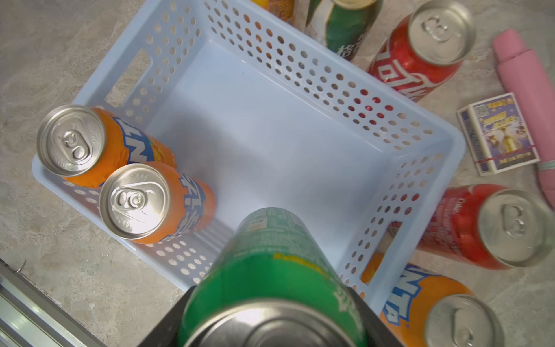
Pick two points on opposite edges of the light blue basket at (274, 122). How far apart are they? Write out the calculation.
Actual size: about 34.4 cm
Opposite edges: (95, 70), (406, 263)
Size in the image = sqrt((406 - 95)^2 + (263 - 70)^2) = 366 px
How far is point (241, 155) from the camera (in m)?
0.268
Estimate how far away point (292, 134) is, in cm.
27.0
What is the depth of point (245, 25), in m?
0.223
